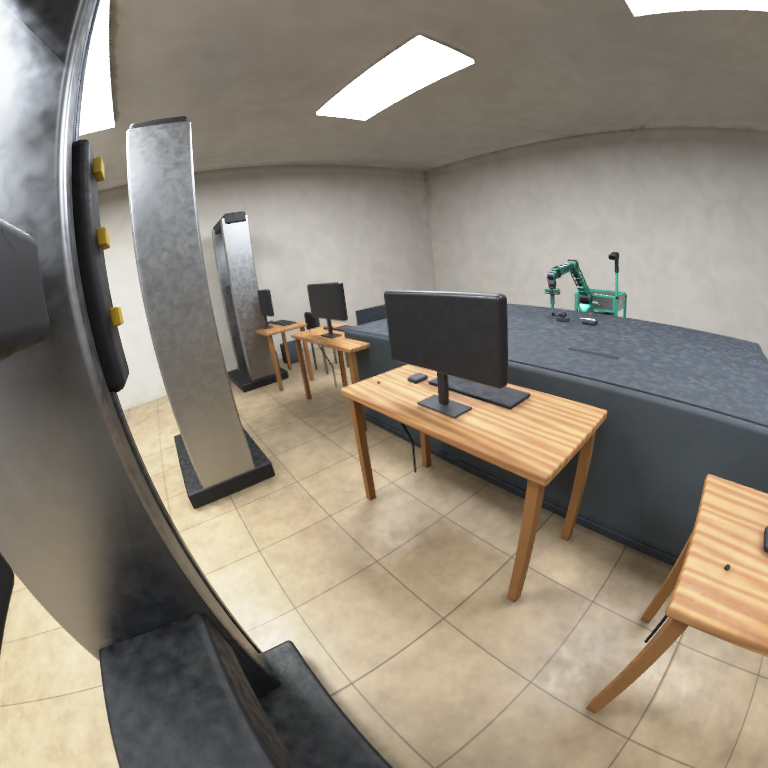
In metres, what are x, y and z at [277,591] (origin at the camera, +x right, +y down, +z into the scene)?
(-0.546, 1.065, 1.494)

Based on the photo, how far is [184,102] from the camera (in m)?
2.15

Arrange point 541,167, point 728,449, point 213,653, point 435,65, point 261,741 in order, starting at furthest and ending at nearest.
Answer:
1. point 541,167
2. point 435,65
3. point 728,449
4. point 213,653
5. point 261,741

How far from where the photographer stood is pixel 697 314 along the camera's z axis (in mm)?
3522

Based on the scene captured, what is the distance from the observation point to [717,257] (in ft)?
9.80

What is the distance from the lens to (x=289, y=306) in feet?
19.04

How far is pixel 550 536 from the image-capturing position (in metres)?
1.62

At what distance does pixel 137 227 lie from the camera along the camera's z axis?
1552 mm

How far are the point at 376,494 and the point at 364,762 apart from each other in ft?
5.46

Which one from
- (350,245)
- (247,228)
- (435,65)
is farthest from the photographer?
(350,245)

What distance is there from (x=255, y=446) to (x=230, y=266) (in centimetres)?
255.1

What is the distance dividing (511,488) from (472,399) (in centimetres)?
82.0

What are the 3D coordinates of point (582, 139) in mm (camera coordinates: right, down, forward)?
(3206, -3948, 3939)

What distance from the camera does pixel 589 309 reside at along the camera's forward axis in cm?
295.9

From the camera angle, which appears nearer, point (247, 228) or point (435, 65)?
point (435, 65)

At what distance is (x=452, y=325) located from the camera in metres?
1.31

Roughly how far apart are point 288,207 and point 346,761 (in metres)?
6.54

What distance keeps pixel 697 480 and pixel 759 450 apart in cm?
33.5

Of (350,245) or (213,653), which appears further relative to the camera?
(350,245)

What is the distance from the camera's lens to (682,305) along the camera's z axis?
368.9cm

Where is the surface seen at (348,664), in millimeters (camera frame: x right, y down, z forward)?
(-147, 1165, 1099)

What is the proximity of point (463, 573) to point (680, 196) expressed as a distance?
5.53 m
